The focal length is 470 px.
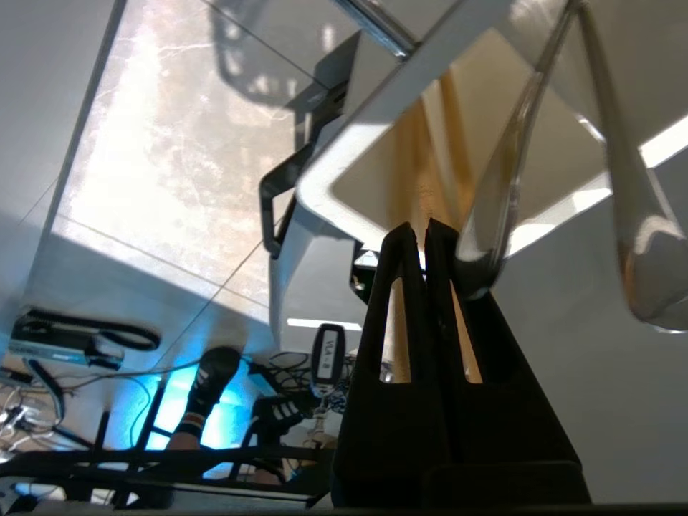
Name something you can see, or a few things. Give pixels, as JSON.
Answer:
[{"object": "chopsticks", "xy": [427, 173]}]

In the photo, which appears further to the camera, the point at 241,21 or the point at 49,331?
the point at 49,331

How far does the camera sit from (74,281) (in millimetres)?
1237

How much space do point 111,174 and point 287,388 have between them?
0.907 metres

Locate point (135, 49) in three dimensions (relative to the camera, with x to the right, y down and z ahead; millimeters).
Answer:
(-322, -324, 751)

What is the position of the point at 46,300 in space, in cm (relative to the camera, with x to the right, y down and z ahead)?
(-80.2, 11.6, 131.9)

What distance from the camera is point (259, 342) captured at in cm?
139.5

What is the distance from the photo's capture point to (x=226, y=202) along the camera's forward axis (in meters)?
0.979

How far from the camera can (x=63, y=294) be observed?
1.287m

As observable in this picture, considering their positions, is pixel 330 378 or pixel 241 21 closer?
pixel 330 378

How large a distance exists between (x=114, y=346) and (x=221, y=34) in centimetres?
105.6

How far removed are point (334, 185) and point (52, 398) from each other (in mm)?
1977

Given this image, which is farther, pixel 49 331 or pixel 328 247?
pixel 49 331

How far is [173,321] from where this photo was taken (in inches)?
52.80

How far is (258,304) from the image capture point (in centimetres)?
124.4

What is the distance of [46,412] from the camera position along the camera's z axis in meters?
1.843

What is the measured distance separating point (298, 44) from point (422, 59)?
657 mm

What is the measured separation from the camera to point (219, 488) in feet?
1.107
